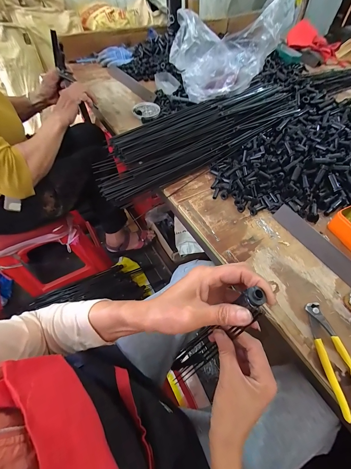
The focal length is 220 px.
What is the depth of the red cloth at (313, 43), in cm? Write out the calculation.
Edges: (286, 36), (344, 62)
Physical size ≈ 29.2 cm
Size in pixels = √((344 − 286)² + (62 − 36)²) = 64 px
Depth = focal length × physical size ÷ size in pixels = 220 × 29.2 ÷ 64 = 100.4 cm
